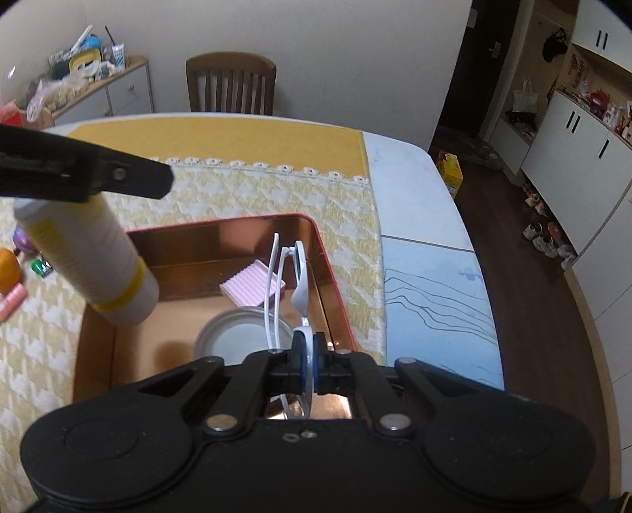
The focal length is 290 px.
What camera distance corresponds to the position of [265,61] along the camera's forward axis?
31.80 inches

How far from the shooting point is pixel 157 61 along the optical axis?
35.50 inches

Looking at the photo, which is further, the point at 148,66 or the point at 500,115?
the point at 500,115

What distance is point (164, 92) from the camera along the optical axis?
40.46 inches

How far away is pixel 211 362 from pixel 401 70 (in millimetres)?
1224

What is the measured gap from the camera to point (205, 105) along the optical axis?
1070 millimetres

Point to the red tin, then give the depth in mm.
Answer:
[99,339], 176 mm

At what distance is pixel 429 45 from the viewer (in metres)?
0.81

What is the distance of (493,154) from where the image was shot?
216.5cm

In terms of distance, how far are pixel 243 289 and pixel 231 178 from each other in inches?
7.36

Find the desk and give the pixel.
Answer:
(427, 284)

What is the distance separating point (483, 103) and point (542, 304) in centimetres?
209.1

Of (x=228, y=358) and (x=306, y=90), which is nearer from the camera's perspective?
(x=228, y=358)

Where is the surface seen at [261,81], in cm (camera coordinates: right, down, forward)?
(-17.8, -68.3, 89.8)

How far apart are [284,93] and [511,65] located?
2.35 m

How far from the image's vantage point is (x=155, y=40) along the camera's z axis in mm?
821

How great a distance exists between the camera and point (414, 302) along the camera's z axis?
27.5cm

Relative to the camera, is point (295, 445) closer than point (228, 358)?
Yes

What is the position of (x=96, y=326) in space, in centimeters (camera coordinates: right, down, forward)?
(-16.0, 4.3, 17.5)
